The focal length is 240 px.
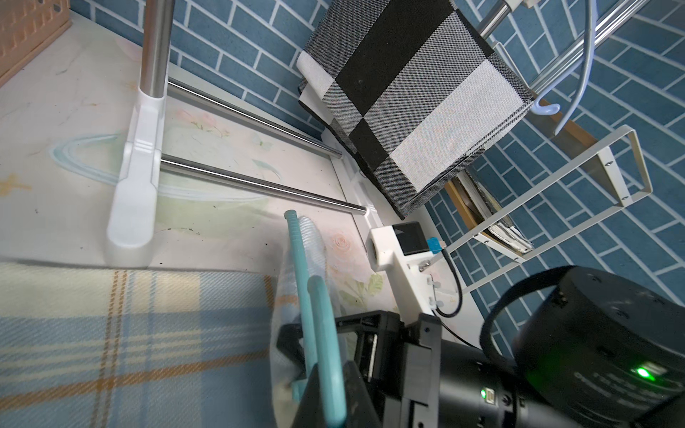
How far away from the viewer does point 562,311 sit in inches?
4.58

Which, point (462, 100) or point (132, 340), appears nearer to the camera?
point (132, 340)

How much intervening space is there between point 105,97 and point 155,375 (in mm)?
339

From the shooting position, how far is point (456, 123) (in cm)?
34.8

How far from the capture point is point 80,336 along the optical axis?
169 mm

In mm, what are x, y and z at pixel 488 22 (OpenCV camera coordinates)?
(215, -271, 336)

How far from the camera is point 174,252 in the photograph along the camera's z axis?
258mm

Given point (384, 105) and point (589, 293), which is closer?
point (589, 293)

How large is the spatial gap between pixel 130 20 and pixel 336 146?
0.401 metres

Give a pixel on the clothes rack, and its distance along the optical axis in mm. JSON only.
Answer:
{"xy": [129, 208], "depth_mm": 214}

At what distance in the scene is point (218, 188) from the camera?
0.338 m

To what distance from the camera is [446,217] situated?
0.790 meters

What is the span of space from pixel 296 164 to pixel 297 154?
33 mm

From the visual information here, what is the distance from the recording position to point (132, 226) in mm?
207

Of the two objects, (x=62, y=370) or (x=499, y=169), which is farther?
(x=499, y=169)

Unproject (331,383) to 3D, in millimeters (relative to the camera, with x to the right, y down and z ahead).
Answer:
(-1, 40, 66)

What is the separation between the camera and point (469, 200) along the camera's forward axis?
0.441 m

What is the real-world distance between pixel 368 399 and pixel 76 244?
27.9cm
